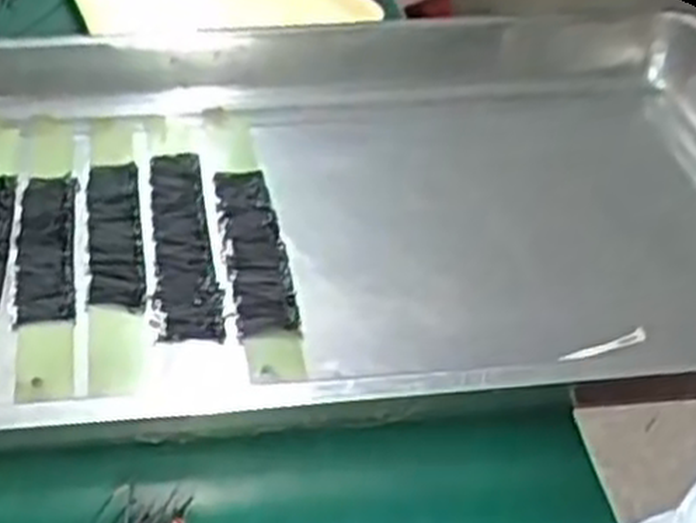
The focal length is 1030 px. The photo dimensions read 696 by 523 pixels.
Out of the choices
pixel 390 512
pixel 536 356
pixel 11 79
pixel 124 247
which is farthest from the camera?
pixel 11 79

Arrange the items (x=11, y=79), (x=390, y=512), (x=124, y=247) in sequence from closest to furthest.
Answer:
(x=390, y=512) < (x=124, y=247) < (x=11, y=79)

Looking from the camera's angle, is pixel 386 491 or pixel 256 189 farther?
pixel 256 189

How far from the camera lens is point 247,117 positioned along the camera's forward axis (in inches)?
28.70

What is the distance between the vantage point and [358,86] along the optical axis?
0.72m

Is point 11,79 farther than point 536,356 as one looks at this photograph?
Yes

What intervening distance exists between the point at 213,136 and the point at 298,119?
0.06m

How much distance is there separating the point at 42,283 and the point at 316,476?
0.659 ft

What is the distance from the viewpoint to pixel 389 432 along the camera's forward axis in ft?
1.56

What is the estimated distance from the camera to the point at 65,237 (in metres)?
0.59

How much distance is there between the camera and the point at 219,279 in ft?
1.86

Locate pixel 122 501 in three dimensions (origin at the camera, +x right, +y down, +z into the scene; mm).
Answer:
(-98, 104, 434)

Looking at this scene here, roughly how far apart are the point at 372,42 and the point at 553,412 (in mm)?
341

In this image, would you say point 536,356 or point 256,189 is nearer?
point 536,356

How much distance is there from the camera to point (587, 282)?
0.59 m

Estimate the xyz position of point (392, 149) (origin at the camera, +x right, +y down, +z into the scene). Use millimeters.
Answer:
(29, -75, 715)

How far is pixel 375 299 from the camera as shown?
0.57 m

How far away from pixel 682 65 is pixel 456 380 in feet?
1.33

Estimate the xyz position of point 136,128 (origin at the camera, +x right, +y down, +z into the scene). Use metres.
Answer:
(-0.145, -0.091, 0.709)

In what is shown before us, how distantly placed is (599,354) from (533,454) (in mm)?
79

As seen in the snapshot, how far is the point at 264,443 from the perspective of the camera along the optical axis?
1.538 feet

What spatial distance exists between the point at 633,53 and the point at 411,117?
168mm

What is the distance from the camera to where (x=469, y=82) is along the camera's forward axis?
2.511ft
